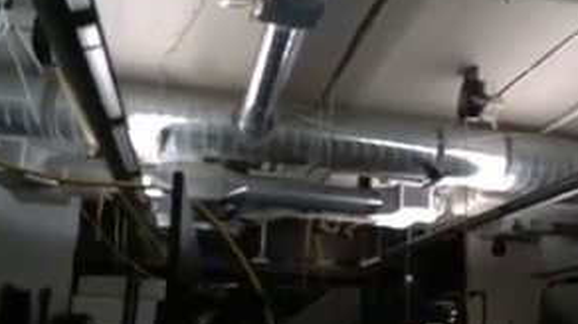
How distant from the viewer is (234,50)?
155.39 inches

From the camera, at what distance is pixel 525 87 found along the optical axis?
409.5 centimetres

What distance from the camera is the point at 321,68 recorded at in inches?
163.91

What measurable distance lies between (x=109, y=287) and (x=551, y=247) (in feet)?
12.025

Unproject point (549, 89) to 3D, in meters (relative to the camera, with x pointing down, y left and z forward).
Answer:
(-0.485, -1.723, 4.089)

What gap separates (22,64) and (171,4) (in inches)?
48.99

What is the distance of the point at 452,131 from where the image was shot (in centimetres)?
466.3

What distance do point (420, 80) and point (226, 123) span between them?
1318 mm

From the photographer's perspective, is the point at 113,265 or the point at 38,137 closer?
the point at 38,137

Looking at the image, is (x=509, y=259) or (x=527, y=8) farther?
(x=509, y=259)

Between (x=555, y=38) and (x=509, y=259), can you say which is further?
(x=509, y=259)

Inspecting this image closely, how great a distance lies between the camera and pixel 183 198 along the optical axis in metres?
1.023

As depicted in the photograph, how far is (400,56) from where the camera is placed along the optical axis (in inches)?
154.82

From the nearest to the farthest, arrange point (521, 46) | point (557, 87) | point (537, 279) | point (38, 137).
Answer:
point (521, 46) < point (557, 87) < point (38, 137) < point (537, 279)

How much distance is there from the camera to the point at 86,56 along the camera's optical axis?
260.7 centimetres

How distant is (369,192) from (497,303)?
4.763 feet

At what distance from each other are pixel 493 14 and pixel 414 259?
269.9 cm

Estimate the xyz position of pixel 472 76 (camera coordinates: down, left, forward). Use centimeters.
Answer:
(-55.3, -117.5, 403.4)

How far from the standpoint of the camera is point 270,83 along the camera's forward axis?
12.599 ft

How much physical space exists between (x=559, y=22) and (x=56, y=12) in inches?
98.68

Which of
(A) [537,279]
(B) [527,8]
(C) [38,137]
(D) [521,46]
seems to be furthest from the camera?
(A) [537,279]

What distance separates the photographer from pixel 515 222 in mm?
5497

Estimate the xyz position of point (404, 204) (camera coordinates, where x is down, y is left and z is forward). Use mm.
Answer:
(371, -1019, 5538)
